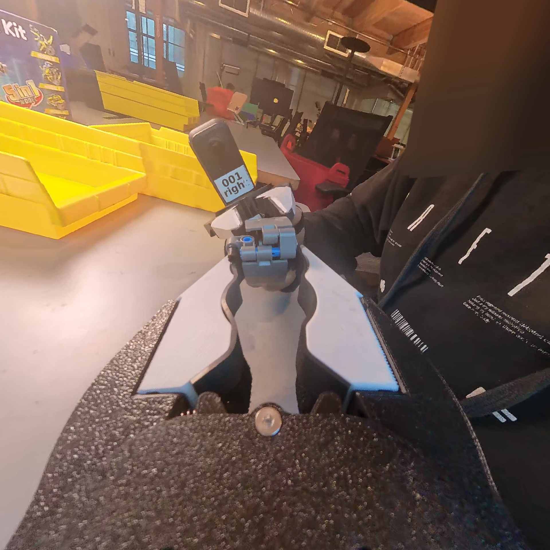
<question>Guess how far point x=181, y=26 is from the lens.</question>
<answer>4049 millimeters</answer>
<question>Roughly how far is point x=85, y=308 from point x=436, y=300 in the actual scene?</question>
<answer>336 millimeters</answer>
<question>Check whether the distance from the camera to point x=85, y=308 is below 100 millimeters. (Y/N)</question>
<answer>N</answer>
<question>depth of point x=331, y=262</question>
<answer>406 millimeters</answer>
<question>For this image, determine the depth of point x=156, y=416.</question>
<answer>56 millimeters</answer>
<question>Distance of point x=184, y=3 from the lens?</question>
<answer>3983 millimeters</answer>
